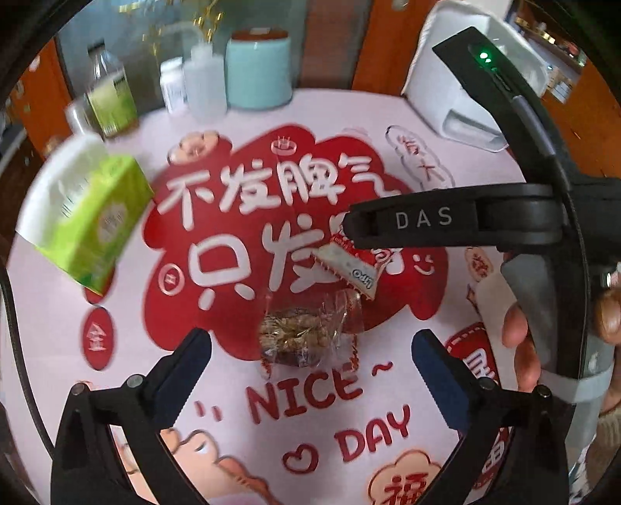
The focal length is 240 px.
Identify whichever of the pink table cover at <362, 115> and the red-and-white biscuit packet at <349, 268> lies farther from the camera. pink table cover
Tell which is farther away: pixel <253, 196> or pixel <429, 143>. pixel <429, 143>
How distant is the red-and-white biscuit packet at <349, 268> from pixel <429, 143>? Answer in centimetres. 31.5
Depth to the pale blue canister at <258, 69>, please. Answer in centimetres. 26.4
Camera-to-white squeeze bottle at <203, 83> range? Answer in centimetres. 25.7
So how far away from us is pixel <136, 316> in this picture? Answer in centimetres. 17.0
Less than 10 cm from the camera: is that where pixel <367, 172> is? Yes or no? no
